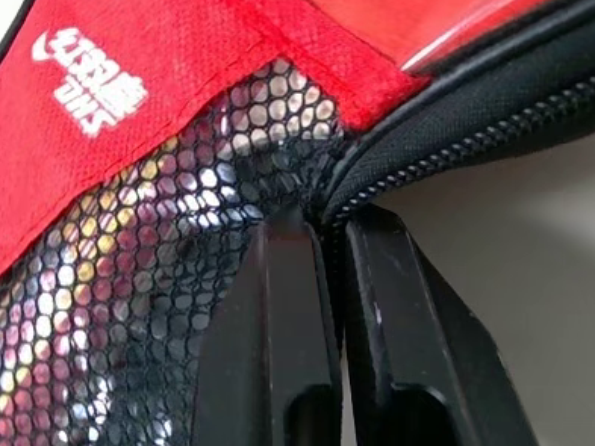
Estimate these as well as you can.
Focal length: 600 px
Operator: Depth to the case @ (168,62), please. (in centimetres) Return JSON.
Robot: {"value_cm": 10.6}
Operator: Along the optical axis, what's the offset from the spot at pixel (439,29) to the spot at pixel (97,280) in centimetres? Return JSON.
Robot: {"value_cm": 2.5}
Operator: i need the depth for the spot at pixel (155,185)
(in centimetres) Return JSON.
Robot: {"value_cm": 10.6}
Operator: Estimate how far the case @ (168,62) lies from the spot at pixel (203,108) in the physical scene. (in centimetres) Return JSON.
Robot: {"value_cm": 1.3}
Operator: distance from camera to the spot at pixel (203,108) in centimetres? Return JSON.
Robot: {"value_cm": 10.0}
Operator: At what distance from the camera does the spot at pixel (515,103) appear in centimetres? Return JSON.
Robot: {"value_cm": 7.2}
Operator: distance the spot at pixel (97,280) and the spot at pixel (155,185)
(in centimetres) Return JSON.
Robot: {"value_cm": 2.2}
